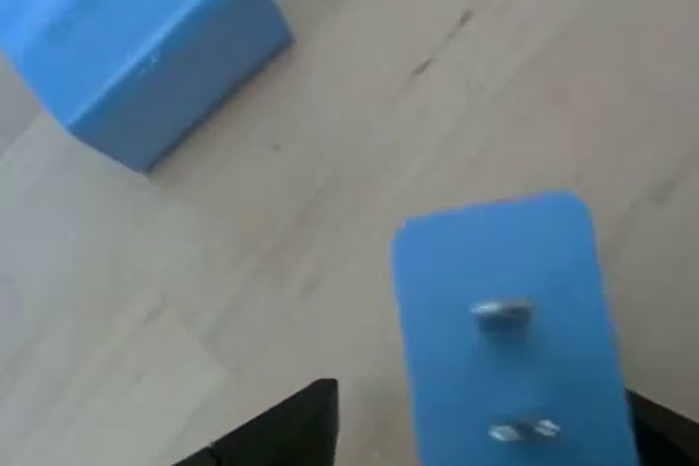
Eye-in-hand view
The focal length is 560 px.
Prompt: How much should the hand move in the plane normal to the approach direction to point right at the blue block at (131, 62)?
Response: You'd move 7.1 cm to the left and 6.4 cm up.

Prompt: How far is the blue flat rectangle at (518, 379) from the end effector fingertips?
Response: About 3.9 cm straight-line.

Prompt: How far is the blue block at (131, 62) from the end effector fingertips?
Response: About 10.1 cm straight-line.

